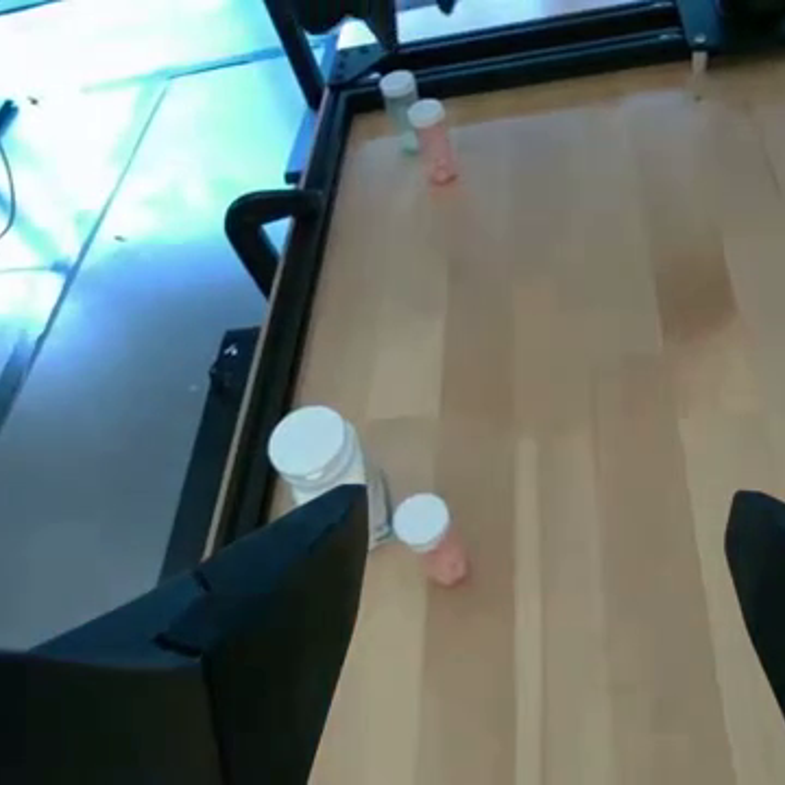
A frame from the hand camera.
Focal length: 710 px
Question: gripper too close to the small pink bottle at <424, 530>. which way should it move sideways, left or right?
[1] right
[2] left
Answer: 1

Question: Relative to the small pink bottle at <424, 530>, where is the small white bottle at <317, 456> along the camera's left/right, up/down and forward/back axes?
[1] left 5 centimeters, up 3 centimeters, forward 1 centimeter
[2] right 5 centimeters, down 3 centimeters, forward 1 centimeter
[3] right 5 centimeters, up 3 centimeters, forward 1 centimeter
[4] left 5 centimeters, down 3 centimeters, forward 1 centimeter
Answer: 1

